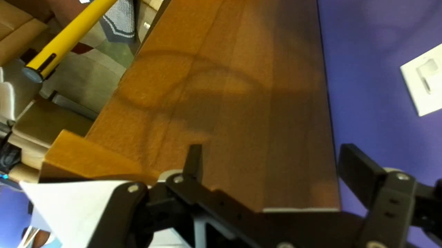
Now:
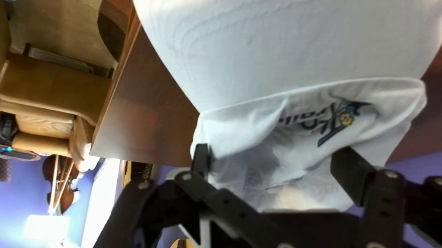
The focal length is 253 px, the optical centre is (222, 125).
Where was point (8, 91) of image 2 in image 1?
[24, 127]
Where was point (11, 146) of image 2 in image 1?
[7, 174]
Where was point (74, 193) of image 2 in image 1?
[50, 233]
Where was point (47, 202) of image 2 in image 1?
[21, 237]
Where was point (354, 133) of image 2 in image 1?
out of view
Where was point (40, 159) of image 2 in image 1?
hidden
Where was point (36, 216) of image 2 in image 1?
out of view
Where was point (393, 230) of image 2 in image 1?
on the gripper
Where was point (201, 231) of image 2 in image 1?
on the gripper
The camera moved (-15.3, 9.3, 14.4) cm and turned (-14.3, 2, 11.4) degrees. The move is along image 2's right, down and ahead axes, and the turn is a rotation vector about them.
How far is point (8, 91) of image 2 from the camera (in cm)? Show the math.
Same point in image 1: (24, 127)
Lens distortion: small
With the camera's turn undone = (24, 127) rotated by (14.3, -2, -11.4) degrees = (5, 105)
Shift in y = 105 − 91 = 14 px
Pixels from centre = 105 − 125 = -20 px
Depth = (focal length × move down − pixels from centre × move ahead) ÷ shift = (253 × 9.3 − (-20) × 14.4) ÷ 14 = (2352.9 − (-288)) ÷ 14 = 2640.9 ÷ 14 = 188.6 cm
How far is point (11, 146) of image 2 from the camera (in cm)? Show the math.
Same point in image 1: (7, 174)
Lens distortion: small
With the camera's turn undone = (7, 174) rotated by (14.3, -2, -11.4) degrees = (8, 153)
Shift in y = 153 − 146 = 7 px, too small to triangulate
Depth by eye ≈ 274.4 cm
